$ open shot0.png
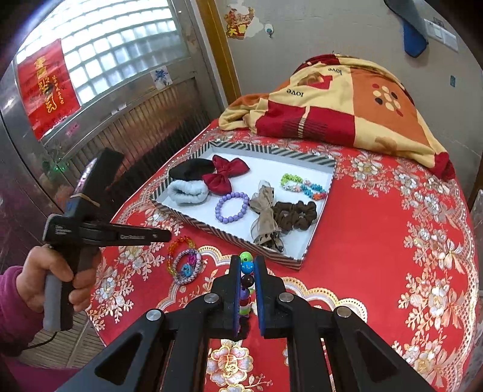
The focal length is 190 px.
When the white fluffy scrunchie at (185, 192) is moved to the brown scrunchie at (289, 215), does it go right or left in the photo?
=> Right.
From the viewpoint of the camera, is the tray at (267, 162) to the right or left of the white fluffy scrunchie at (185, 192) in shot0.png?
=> Right.
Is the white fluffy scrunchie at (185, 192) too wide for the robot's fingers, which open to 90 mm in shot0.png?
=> No.
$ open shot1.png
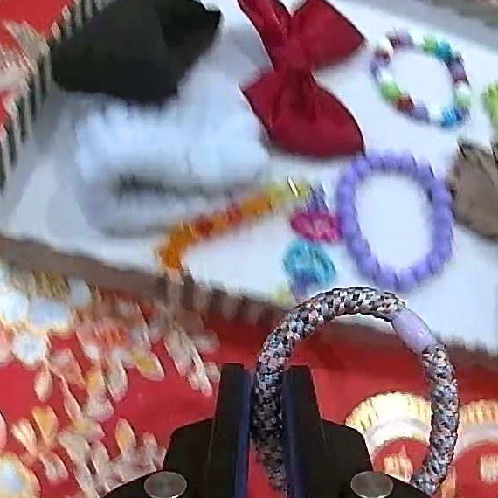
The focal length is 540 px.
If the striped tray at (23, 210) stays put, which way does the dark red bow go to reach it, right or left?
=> Left.
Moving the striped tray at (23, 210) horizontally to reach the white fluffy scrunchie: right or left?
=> Right.
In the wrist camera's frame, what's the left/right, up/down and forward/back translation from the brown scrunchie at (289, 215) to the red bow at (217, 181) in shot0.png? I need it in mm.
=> 124 mm to the left; 68 mm up; 90 mm forward.
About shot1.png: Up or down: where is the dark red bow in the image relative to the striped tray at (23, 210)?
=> Up.
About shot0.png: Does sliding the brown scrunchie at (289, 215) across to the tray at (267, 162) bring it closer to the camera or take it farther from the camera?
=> Farther.
